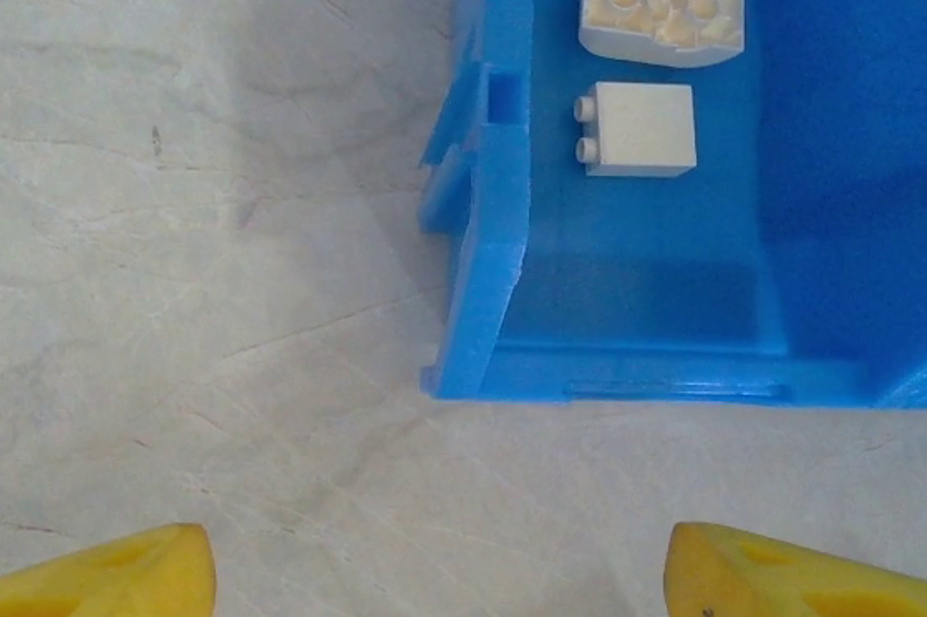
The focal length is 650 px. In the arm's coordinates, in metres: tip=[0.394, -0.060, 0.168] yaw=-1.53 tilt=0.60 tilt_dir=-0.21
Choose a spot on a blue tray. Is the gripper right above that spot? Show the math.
Blue tray: pixel (485, 281)
Going straight down, the gripper lands at: (368, 462)
Offset right in the image ≈ 0.018 m
Offset up in the image ≈ 0.048 m
Image right, in the arm's axes = (cos(yaw), sin(yaw)) = (cos(-1.53), sin(-1.53)) = (0.041, -0.999)
Image up, in the arm's axes = (-sin(yaw), cos(yaw)) = (0.999, 0.041)
Move = offset right × image right + offset up × image up = 0.018 × (0.041, -0.999) + 0.048 × (0.999, 0.041) = (0.049, -0.016) m
Target = tip + move = (0.394, -0.060) + (0.049, -0.016) = (0.443, -0.076) m
Distance to move = √(0.049² + (-0.016)²) = 0.052 m
Lined up (within 0.02 m)? 0.052 ≥ 0.02, so no
